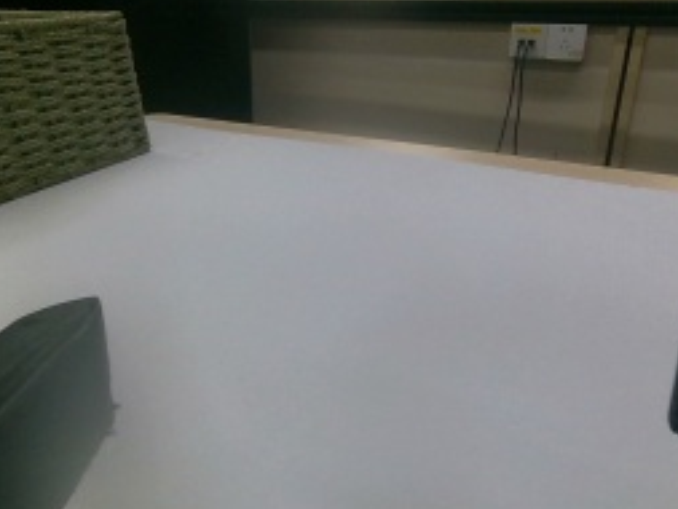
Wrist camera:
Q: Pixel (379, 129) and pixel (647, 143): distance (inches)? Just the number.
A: 27.1
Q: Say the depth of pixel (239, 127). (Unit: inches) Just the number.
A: 26.5
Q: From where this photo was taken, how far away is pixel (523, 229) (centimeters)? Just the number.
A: 36.0
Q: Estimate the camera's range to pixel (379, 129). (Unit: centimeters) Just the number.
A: 167.9
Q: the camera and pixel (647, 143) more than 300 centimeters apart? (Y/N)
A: N
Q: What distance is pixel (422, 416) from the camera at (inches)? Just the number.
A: 8.5
